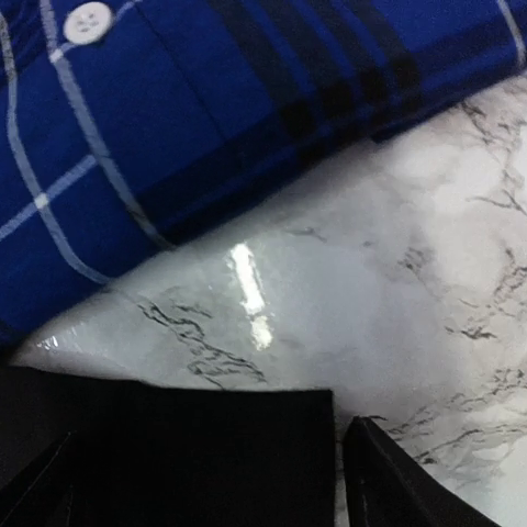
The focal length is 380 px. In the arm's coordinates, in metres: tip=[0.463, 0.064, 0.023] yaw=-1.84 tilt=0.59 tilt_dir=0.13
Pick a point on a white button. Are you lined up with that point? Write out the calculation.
White button: at (89, 21)
Going straight down, the gripper lands at: (220, 439)
Error right in the image: about -0.023 m
Error up in the image: about 0.111 m
Image right, in the arm's axes = (cos(yaw), sin(yaw)) = (cos(-1.84), sin(-1.84)) = (-0.266, -0.964)
Image up, in the arm's axes = (-sin(yaw), cos(yaw)) = (0.964, -0.266)
Move = error right * image right + error up * image up = -0.023 * (-0.266, -0.964) + 0.111 * (0.964, -0.266) = (0.113, -0.007) m
Goal = tip + move = (0.463, 0.064) + (0.113, -0.007) = (0.576, 0.057) m
Length of the move = sqrt(0.113^2 + (-0.007)^2) = 0.113 m
Lined up (within 0.02 m)? 0.113 >= 0.02, so no
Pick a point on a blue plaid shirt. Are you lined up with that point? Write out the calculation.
Blue plaid shirt: at (37, 161)
Going straight down, the gripper lands at: (220, 439)
Error right in the image: about -0.038 m
Error up in the image: about 0.075 m
Image right, in the arm's axes = (cos(yaw), sin(yaw)) = (cos(-1.84), sin(-1.84)) = (-0.266, -0.964)
Image up, in the arm's axes = (-sin(yaw), cos(yaw)) = (0.964, -0.266)
Move = error right * image right + error up * image up = -0.038 * (-0.266, -0.964) + 0.075 * (0.964, -0.266) = (0.082, 0.017) m
Goal = tip + move = (0.463, 0.064) + (0.082, 0.017) = (0.545, 0.081) m
Length of the move = sqrt(0.082^2 + 0.017^2) = 0.084 m
Lined up (within 0.02 m)? 0.084 >= 0.02, so no
